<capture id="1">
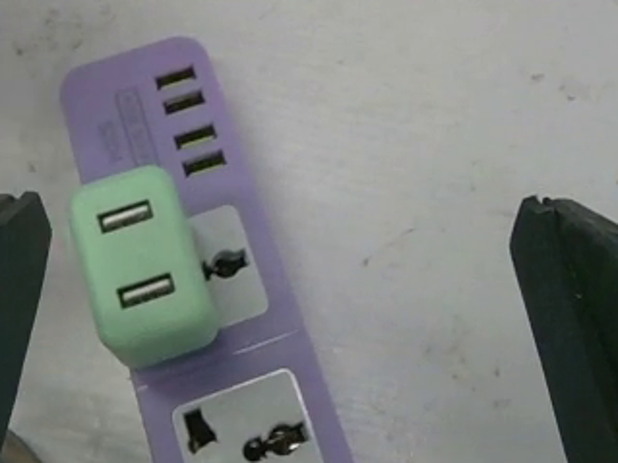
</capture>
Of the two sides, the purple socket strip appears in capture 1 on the left.
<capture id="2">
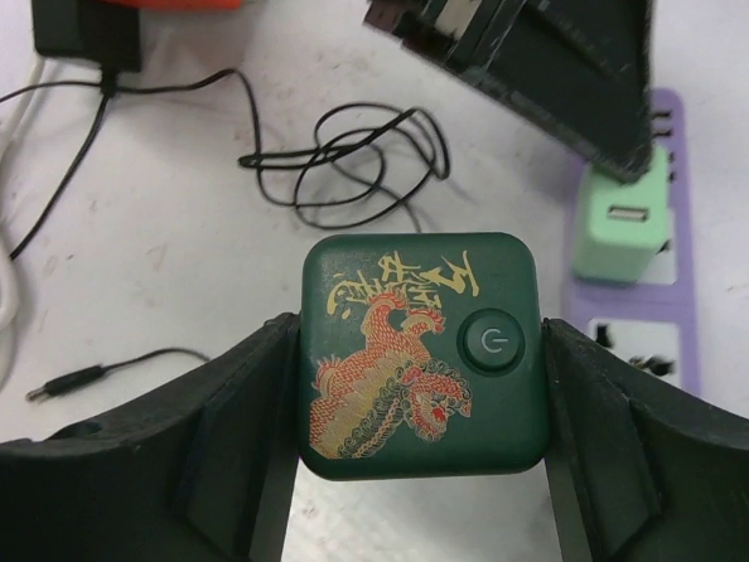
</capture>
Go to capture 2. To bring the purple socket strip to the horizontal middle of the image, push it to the left.
